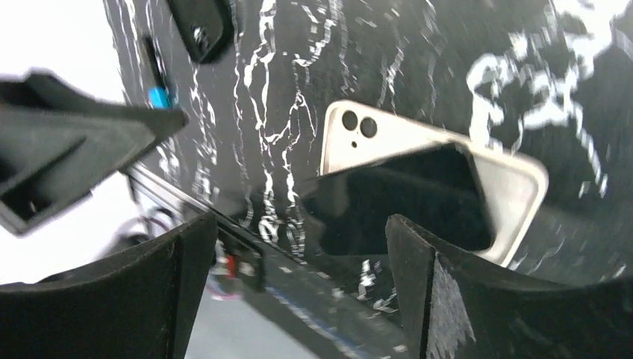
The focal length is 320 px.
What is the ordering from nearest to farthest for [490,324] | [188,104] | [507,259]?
[490,324] < [507,259] < [188,104]

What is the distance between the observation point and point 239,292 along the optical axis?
47.5cm

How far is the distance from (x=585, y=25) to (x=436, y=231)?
12.9 cm

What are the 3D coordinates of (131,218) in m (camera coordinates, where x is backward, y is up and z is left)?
(-0.680, -0.076, 0.394)

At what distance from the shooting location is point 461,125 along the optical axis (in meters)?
0.197

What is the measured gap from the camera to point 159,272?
9.5 cm

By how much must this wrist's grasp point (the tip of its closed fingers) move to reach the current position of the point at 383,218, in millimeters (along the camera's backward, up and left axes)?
(-85, -8, -56)

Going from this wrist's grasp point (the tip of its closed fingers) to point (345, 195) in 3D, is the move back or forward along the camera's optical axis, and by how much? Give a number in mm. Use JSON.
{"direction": "forward", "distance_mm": 108}

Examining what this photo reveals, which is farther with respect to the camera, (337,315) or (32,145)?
(337,315)

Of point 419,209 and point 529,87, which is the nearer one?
point 529,87

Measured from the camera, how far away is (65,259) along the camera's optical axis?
1.982 ft

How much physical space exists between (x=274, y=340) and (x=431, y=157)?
14.40 inches

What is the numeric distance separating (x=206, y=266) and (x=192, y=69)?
1.024 feet

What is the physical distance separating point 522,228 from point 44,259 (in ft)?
2.411

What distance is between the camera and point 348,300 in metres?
0.318

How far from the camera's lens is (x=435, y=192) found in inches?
7.91

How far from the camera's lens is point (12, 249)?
54.0cm

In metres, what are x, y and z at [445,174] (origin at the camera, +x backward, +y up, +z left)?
(-0.193, 0.005, -0.077)

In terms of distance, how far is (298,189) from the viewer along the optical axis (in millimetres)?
316

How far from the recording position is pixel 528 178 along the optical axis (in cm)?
18.0

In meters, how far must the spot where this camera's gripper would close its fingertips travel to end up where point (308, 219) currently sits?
0.168

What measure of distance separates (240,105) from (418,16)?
0.202m

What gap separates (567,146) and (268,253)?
1.020 feet

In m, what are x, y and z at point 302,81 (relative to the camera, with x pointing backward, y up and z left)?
(-0.272, 0.085, 0.012)

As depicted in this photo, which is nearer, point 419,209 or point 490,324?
point 490,324

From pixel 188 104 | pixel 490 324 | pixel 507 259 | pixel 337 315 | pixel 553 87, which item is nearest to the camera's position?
pixel 490 324

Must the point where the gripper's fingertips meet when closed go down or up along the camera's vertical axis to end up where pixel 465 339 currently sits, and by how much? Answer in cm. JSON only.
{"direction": "down", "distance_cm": 1.8}
